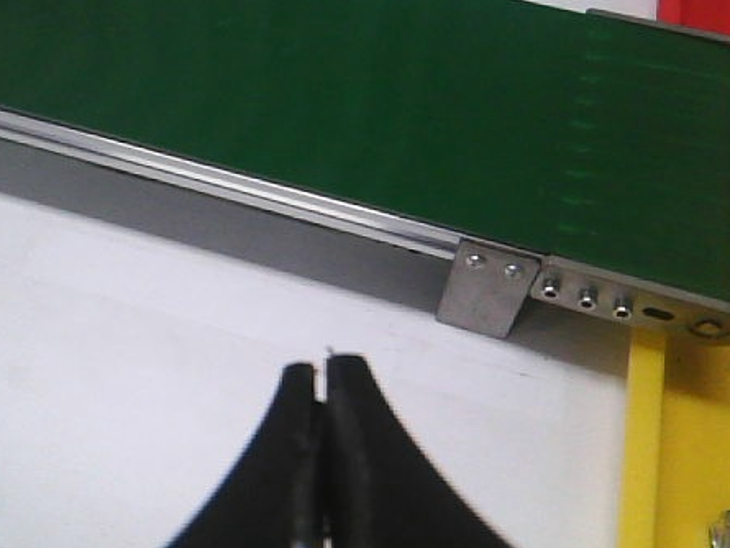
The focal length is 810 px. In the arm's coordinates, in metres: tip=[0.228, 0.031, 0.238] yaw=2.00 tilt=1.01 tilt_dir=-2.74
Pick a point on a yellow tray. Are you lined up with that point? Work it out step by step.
Yellow tray: at (693, 484)
Spot straight below the gripper: below the picture
Error right in the picture ≈ 0.159 m
Error up in the picture ≈ 0.067 m
Picture right, in the arm's axes = (cos(yaw), sin(yaw)) = (cos(2.00), sin(2.00)) = (-0.416, 0.909)
Picture up, in the arm's axes = (-sin(yaw), cos(yaw)) = (-0.909, -0.416)
Move = error right × picture right + error up × picture up = 0.159 × (-0.416, 0.909) + 0.067 × (-0.909, -0.416) = (-0.127, 0.117) m
Target = tip + move = (0.228, 0.031) + (-0.127, 0.117) = (0.101, 0.148) m
Length of the move = √((-0.127)² + 0.117²) = 0.173 m
Lined up (within 0.02 m)? 0.173 ≥ 0.02, so no
